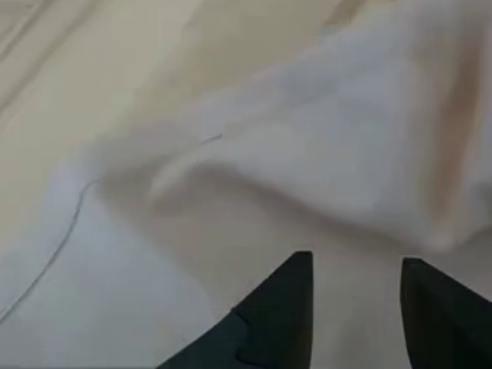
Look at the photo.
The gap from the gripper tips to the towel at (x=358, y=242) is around 2.4 centimetres.
